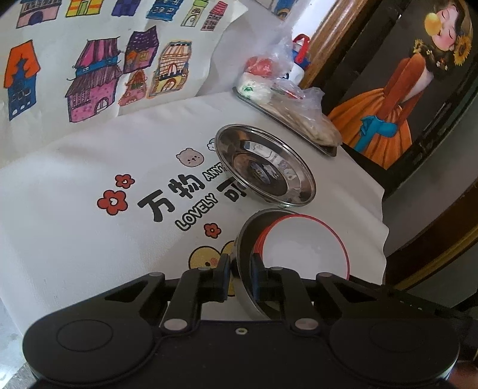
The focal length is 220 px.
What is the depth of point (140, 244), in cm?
18.7
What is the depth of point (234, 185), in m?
0.296
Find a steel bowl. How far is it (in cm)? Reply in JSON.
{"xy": [261, 162], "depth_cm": 34.7}
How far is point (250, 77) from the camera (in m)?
0.474
